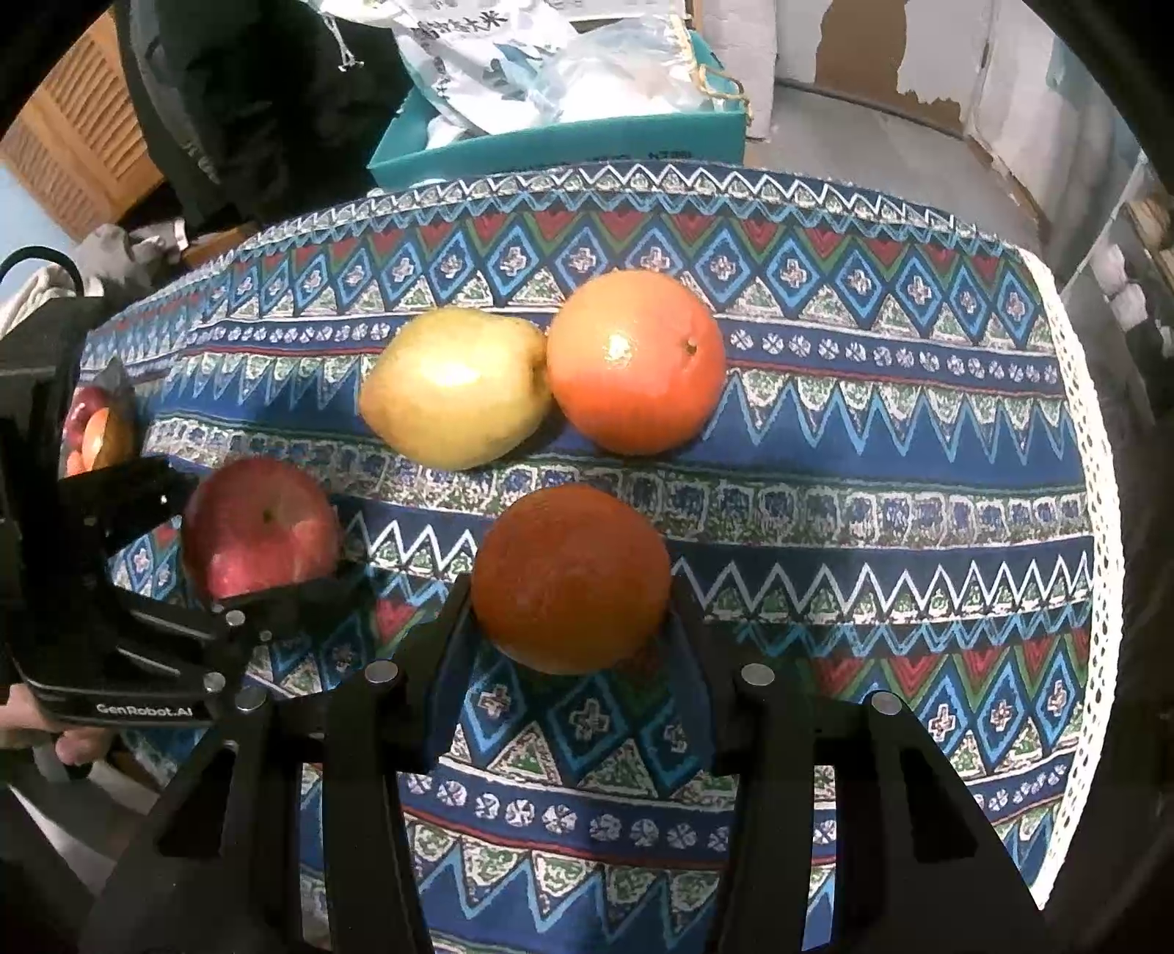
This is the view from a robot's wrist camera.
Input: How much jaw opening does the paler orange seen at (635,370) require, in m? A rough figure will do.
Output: about 0.06 meters
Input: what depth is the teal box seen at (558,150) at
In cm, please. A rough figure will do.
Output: about 31 centimeters
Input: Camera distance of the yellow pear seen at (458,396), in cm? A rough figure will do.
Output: about 15 centimeters
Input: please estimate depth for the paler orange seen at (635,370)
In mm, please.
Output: about 135 millimeters
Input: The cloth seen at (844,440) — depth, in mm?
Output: about 164 millimeters
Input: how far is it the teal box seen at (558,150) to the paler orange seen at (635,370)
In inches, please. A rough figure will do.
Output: about 12 inches
